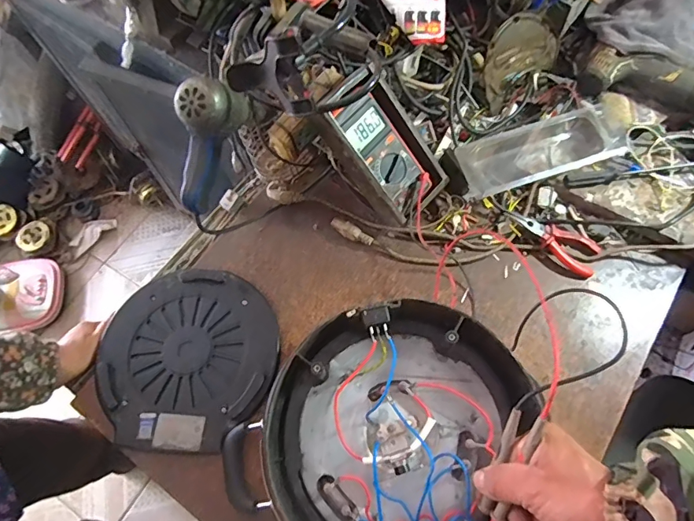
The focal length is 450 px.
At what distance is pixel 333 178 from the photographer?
71.4 cm

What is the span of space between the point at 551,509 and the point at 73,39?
1206 millimetres

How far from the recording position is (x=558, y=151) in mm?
708

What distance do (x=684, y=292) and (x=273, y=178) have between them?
1156 mm

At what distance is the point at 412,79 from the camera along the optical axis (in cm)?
70.2

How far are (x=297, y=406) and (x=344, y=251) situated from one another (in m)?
0.278

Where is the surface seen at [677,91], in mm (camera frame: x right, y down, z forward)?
(480, -246, 661)

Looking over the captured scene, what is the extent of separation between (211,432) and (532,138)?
2.059ft

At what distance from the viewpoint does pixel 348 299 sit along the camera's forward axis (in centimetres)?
65.1

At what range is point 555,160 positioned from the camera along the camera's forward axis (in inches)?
27.38

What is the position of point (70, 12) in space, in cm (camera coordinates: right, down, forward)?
(-55.5, -49.7, 91.2)

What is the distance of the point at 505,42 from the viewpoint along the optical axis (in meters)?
0.727

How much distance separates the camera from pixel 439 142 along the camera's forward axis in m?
0.709

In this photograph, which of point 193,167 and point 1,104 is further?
point 1,104

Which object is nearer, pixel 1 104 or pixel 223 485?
pixel 223 485

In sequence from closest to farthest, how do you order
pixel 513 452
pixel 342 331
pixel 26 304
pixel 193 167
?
pixel 513 452 → pixel 342 331 → pixel 193 167 → pixel 26 304

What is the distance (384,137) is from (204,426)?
44.4cm

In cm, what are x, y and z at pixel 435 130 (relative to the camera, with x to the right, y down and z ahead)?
(13.9, -20.5, 71.4)

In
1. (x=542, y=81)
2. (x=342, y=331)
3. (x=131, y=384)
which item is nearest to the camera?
(x=342, y=331)

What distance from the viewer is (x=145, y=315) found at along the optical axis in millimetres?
624

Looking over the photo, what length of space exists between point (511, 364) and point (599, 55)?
1.748 feet

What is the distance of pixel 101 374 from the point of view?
0.586 m

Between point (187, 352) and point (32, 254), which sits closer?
point (187, 352)
